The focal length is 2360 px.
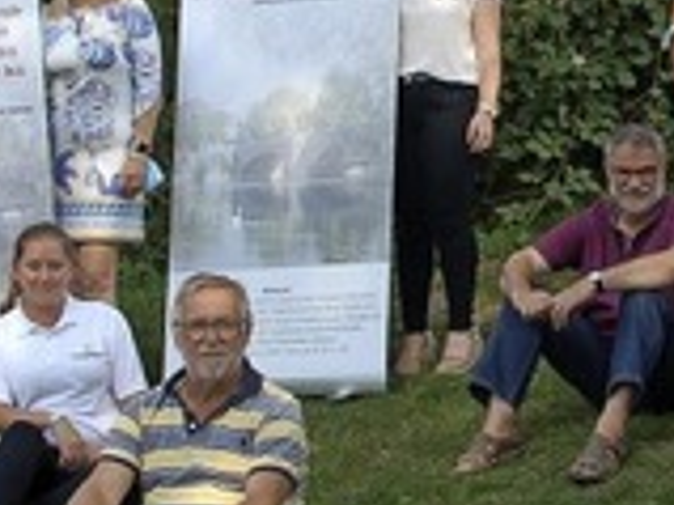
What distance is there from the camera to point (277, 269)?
7891 millimetres

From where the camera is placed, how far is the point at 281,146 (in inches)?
310

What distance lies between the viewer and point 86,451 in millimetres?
6255

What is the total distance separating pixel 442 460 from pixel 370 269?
1090mm

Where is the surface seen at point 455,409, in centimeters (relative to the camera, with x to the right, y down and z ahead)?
(37, 49, 737)

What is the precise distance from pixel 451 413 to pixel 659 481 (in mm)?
1206

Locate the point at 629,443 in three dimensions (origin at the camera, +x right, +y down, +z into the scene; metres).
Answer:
(0.82, 0.54, 6.63)

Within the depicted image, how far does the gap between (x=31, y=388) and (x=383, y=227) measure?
1723 mm

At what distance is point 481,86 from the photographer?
25.5 feet

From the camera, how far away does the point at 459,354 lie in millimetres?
7877

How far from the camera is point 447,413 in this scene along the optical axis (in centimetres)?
735

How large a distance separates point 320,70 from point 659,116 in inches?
124

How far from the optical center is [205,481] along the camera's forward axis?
5.26 metres

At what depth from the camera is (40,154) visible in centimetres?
773

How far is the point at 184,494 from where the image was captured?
5.27 metres

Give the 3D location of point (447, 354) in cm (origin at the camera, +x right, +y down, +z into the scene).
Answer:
(37, 34, 793)
